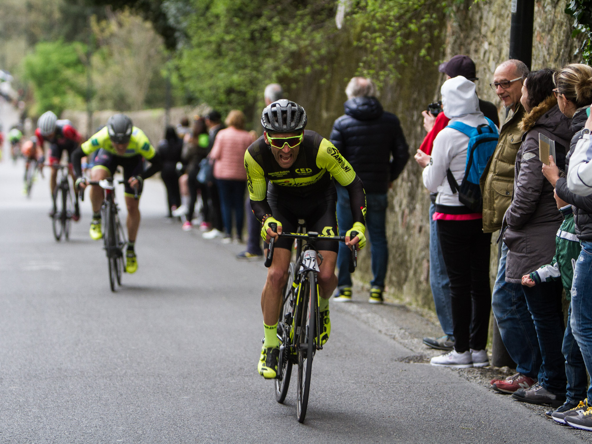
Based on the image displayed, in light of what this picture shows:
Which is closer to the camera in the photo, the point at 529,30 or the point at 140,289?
the point at 529,30

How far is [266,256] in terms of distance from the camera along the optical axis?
994cm

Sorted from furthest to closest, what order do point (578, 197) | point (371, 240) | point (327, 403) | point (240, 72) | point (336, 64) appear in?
point (240, 72) > point (336, 64) > point (371, 240) > point (327, 403) > point (578, 197)

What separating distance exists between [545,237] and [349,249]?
8313 millimetres

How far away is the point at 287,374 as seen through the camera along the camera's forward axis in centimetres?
1005

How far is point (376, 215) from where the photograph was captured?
56.3ft

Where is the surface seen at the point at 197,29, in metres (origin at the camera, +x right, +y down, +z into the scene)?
(-1.84, -3.60, 29.76)

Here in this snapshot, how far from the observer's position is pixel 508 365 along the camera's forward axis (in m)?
12.1

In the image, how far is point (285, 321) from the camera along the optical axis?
33.4 feet

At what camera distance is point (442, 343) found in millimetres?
13534

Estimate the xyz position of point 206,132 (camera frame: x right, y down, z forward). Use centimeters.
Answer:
(-176, -176, 3131)

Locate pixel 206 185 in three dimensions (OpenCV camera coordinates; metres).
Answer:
(-1.67, -0.69, 29.81)

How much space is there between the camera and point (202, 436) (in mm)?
9046

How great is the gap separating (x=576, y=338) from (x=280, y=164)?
2153mm

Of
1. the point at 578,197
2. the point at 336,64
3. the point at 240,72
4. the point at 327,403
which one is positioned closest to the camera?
the point at 578,197

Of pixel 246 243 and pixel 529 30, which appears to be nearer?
pixel 529 30

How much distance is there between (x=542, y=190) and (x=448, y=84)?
6.75 ft

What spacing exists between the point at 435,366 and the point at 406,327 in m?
2.82

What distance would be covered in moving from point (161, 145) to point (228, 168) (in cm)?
813

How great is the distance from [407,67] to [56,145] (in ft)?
38.7

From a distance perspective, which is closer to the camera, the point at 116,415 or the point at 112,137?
the point at 116,415

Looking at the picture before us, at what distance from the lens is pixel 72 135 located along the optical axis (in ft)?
94.9

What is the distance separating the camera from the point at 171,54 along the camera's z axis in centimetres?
4321
